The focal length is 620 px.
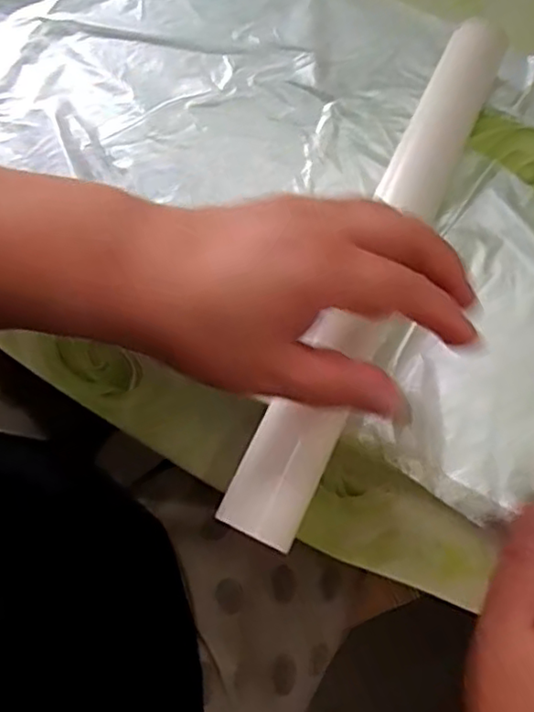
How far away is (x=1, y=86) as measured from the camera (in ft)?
1.447

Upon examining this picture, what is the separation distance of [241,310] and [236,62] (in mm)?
285

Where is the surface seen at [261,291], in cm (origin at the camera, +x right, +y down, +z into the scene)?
(-0.1, -2.5, 23.5)

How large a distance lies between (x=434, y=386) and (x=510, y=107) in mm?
215

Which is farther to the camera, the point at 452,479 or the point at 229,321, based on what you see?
the point at 452,479

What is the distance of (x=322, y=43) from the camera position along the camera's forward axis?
441 mm

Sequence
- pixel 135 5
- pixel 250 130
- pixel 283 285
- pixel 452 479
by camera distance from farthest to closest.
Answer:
pixel 135 5 → pixel 250 130 → pixel 452 479 → pixel 283 285

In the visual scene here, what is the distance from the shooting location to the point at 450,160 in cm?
39.0

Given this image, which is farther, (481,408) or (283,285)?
(481,408)

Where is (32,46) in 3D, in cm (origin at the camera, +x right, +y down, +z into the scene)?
(-17.0, -22.7, 44.9)

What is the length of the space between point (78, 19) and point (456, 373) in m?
0.379

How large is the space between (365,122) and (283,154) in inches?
2.55

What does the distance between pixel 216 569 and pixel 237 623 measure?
3.6cm

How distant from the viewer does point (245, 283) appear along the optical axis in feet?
0.771

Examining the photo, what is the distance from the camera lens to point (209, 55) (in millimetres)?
445

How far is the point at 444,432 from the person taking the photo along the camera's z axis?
0.345 metres

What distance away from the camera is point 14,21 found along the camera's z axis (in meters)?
0.455

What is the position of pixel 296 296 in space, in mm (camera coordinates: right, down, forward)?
(12, -23, 237)

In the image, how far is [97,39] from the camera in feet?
1.483

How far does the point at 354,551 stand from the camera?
0.438 metres

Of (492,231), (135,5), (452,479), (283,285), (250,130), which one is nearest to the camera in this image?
(283,285)

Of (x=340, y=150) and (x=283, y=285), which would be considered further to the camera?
(x=340, y=150)

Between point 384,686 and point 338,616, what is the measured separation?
578mm
